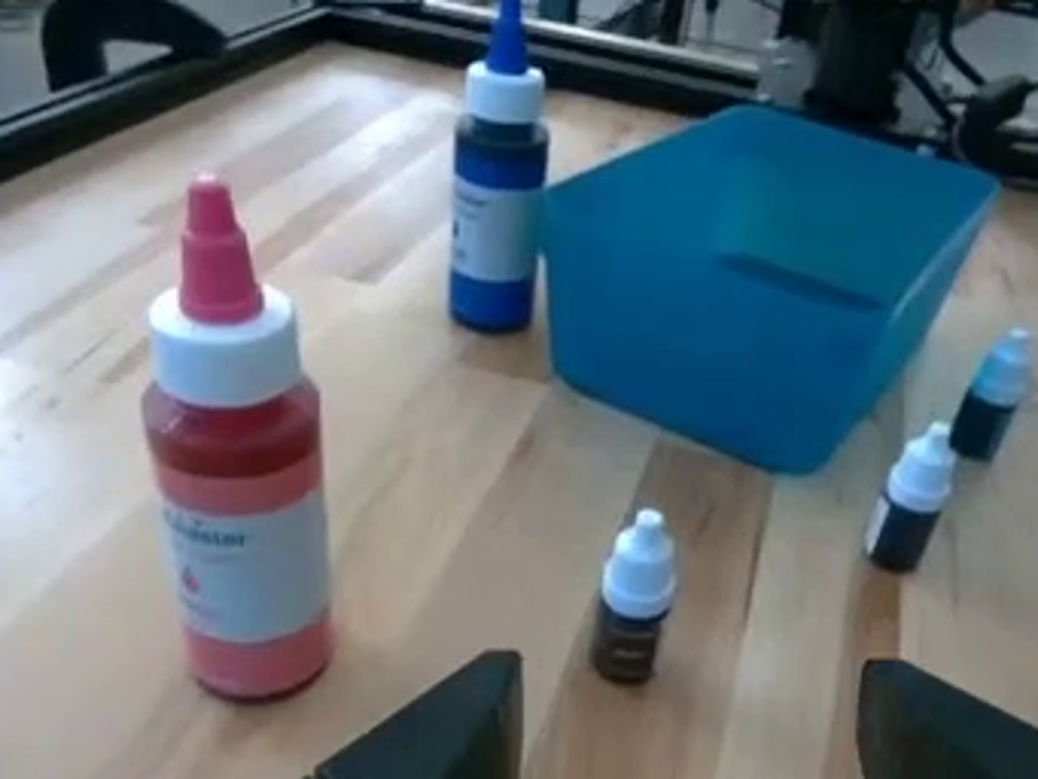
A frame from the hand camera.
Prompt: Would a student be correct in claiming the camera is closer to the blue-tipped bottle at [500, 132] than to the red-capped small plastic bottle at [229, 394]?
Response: No

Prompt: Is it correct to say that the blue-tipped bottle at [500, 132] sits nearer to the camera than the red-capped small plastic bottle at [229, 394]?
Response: No

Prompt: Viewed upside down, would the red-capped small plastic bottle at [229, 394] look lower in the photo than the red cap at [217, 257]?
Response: No

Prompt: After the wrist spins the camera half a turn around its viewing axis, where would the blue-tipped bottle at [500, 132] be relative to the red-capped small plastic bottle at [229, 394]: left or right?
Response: Left

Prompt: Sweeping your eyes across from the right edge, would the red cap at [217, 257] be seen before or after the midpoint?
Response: After

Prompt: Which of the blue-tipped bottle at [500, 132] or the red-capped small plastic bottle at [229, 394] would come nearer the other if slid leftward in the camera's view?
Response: The blue-tipped bottle

